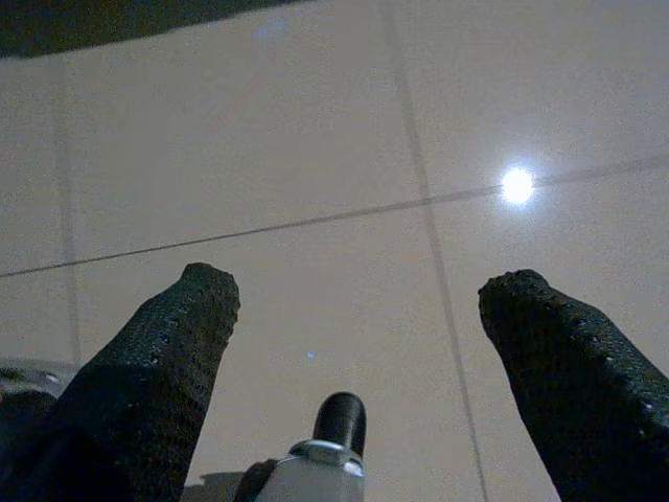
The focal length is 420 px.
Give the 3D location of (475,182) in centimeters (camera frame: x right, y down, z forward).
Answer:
(22.1, -9.6, 64.3)

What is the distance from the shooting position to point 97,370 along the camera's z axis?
0.06 m

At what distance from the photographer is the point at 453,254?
623 millimetres

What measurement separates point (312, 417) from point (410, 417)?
0.448 feet

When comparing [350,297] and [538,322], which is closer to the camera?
[538,322]

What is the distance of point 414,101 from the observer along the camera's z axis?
674 millimetres

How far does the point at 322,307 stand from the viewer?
0.61 metres

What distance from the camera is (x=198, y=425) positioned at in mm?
78

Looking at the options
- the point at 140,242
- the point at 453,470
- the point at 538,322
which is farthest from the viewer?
the point at 140,242

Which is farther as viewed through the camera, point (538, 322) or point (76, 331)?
point (76, 331)

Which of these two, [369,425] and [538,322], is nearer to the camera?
[538,322]

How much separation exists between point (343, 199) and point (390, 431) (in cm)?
34.2

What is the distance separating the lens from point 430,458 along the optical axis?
22.50 inches

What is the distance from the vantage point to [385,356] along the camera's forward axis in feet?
1.96

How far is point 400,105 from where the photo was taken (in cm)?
67.4

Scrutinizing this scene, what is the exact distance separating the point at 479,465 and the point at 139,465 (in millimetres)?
616

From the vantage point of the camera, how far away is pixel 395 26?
2.308 ft

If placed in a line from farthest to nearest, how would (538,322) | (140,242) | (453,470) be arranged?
1. (140,242)
2. (453,470)
3. (538,322)

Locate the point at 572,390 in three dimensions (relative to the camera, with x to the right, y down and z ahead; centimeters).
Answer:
(4.1, 2.5, 7.0)

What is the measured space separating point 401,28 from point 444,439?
0.64 m

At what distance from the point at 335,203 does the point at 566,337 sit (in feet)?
1.91

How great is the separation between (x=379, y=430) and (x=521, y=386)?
54.6cm

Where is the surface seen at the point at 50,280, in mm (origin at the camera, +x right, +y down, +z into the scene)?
(-433, 55, 649)
